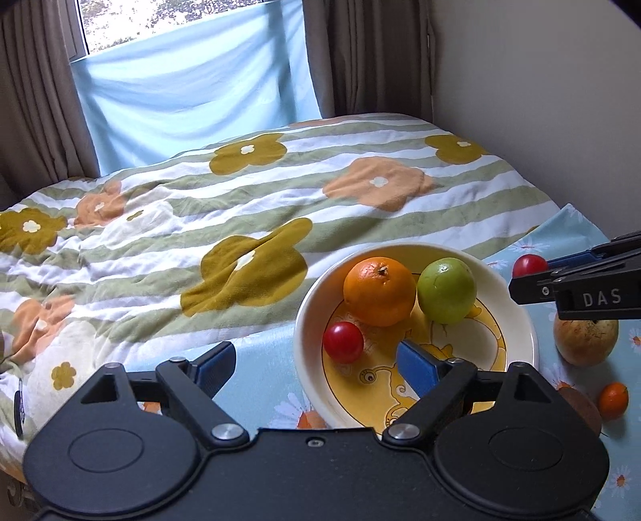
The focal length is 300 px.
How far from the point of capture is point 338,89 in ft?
3.907

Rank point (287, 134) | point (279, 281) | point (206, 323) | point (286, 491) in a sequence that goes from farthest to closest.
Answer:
point (287, 134) > point (279, 281) > point (206, 323) > point (286, 491)

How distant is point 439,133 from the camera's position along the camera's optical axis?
0.972 metres

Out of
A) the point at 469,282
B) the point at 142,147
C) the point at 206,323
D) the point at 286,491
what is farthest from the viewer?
the point at 142,147

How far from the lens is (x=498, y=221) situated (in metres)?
0.581

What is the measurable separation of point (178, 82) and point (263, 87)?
1.329 ft

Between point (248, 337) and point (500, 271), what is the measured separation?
276 millimetres

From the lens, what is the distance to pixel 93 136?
1.032 meters

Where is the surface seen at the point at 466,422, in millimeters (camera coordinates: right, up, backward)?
(37, -35, -60)

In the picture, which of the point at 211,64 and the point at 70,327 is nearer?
the point at 70,327

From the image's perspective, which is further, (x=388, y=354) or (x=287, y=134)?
(x=287, y=134)

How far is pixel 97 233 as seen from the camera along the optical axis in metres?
0.757

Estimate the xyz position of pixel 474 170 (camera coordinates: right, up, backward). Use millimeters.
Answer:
(461, 312, -737)

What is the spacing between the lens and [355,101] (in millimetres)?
1212

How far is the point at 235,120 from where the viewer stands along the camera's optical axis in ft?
4.083

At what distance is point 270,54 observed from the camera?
1.078 metres

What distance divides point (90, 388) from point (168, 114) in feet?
4.766

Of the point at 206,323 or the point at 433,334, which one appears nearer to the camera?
the point at 433,334

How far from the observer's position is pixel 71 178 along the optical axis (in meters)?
0.989

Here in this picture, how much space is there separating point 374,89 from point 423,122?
305 millimetres

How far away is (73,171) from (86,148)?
0.415 feet

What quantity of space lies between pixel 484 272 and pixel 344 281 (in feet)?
0.440

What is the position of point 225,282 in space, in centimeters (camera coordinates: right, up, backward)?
(-17.7, -0.9, -56.8)
